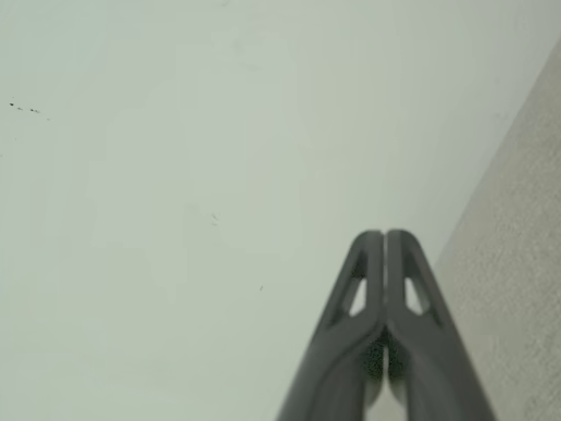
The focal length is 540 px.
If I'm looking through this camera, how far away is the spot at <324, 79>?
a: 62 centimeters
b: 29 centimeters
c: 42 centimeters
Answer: a: 62 centimeters
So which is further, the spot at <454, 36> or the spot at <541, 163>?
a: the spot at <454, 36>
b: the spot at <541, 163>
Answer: a: the spot at <454, 36>
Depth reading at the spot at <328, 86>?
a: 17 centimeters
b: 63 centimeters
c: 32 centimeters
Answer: b: 63 centimeters
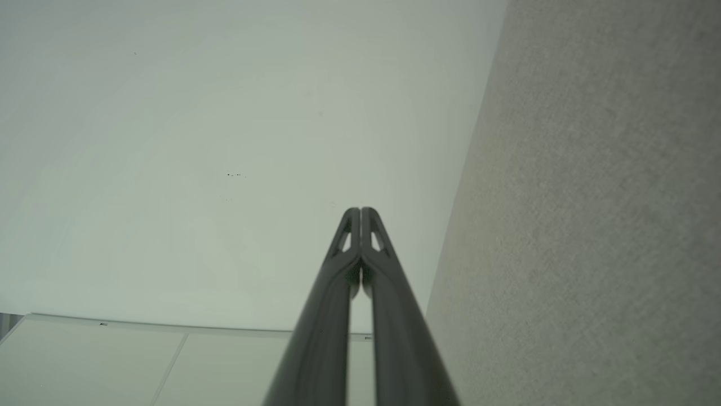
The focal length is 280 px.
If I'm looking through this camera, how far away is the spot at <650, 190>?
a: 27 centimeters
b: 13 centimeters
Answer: b: 13 centimeters
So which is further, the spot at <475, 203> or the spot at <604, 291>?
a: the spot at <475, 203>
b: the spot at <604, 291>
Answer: a: the spot at <475, 203>
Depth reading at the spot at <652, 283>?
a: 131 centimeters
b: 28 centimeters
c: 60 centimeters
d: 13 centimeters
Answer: d: 13 centimeters
